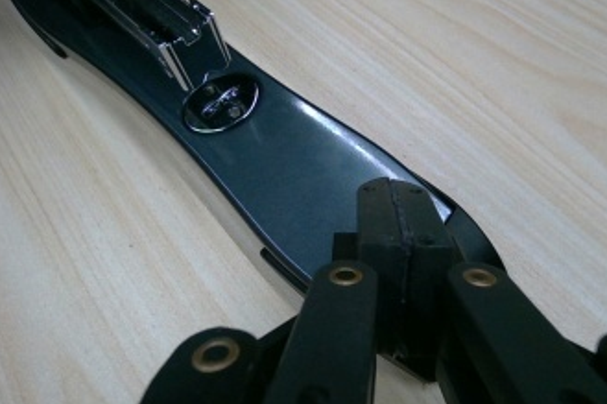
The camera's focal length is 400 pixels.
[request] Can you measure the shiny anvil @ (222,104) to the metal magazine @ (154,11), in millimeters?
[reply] About 33 mm
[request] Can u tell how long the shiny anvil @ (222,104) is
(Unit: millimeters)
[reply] About 27 mm
